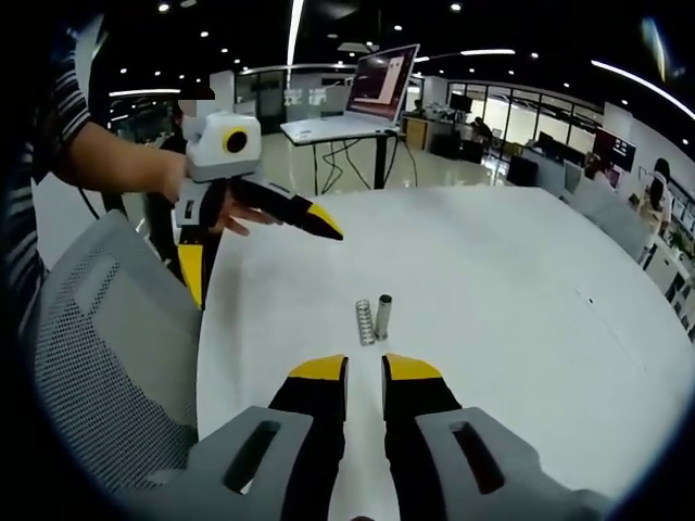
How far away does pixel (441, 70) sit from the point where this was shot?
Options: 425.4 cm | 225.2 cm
425.4 cm
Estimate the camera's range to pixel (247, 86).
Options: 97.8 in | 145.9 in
145.9 in
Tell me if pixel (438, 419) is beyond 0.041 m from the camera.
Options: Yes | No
Yes
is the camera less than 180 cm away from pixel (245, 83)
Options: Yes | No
No
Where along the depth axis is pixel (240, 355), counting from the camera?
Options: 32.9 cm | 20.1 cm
20.1 cm
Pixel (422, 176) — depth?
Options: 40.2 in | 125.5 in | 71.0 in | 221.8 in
125.5 in
